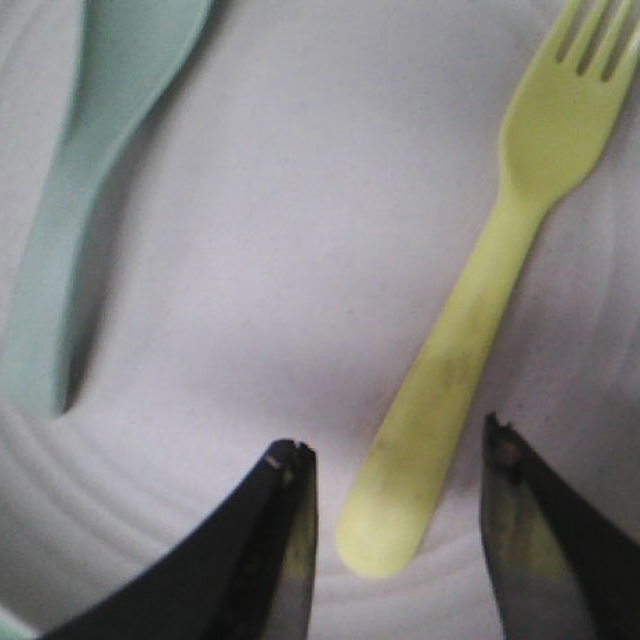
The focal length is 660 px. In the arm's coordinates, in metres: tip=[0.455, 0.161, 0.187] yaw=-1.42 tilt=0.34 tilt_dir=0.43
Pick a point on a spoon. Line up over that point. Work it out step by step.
Spoon: at (95, 160)
Where the gripper would land: (417, 423)
Gap right in the image ≈ -0.080 m
Gap up in the image ≈ 0.068 m
Image right, in the arm's axes = (cos(yaw), sin(yaw)) = (cos(-1.42), sin(-1.42)) = (0.150, -0.989)
Image up, in the arm's axes = (-sin(yaw), cos(yaw)) = (0.989, 0.150)
Move = gap right * image right + gap up * image up = -0.080 * (0.150, -0.989) + 0.068 * (0.989, 0.150) = (0.055, 0.089) m
Goal = tip + move = (0.455, 0.161) + (0.055, 0.089) = (0.510, 0.250) m
Length of the move = sqrt(0.055^2 + 0.089^2) = 0.105 m
Already lined up (within 0.02 m)? 0.105 >= 0.02, so no
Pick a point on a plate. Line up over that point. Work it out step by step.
Plate: at (268, 267)
Where the gripper would land: (417, 423)
Gap right in the image ≈ -0.041 m
Gap up in the image ≈ 0.041 m
Image right, in the arm's axes = (cos(yaw), sin(yaw)) = (cos(-1.42), sin(-1.42)) = (0.150, -0.989)
Image up, in the arm's axes = (-sin(yaw), cos(yaw)) = (0.989, 0.150)
Move = gap right * image right + gap up * image up = -0.041 * (0.150, -0.989) + 0.041 * (0.989, 0.150) = (0.034, 0.047) m
Goal = tip + move = (0.455, 0.161) + (0.034, 0.047) = (0.489, 0.208) m
Length of the move = sqrt(0.034^2 + 0.047^2) = 0.058 m
Already lined up (within 0.02 m)? 0.058 >= 0.02, so no
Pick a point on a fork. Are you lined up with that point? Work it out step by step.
Fork: at (495, 287)
Where the gripper would land: (417, 423)
Gap right in the image ≈ 0.019 m
Gap up in the image ≈ 0.033 m
Image right, in the arm's axes = (cos(yaw), sin(yaw)) = (cos(-1.42), sin(-1.42)) = (0.150, -0.989)
Image up, in the arm's axes = (-sin(yaw), cos(yaw)) = (0.989, 0.150)
Move = gap right * image right + gap up * image up = 0.019 * (0.150, -0.989) + 0.033 * (0.989, 0.150) = (0.035, -0.014) m
Goal = tip + move = (0.455, 0.161) + (0.035, -0.014) = (0.490, 0.147) m
Length of the move = sqrt(0.035^2 + (-0.014)^2) = 0.038 m
Lined up (within 0.02 m)? 0.038 >= 0.02, so no
